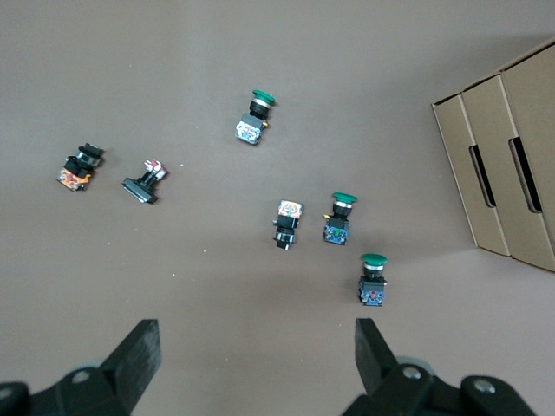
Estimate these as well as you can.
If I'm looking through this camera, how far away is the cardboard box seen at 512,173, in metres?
0.39 metres
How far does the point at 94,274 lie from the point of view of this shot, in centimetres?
56 centimetres
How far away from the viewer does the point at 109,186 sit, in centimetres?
55 centimetres
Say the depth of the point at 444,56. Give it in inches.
20 inches
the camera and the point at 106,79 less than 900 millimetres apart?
yes
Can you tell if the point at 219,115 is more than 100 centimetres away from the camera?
no
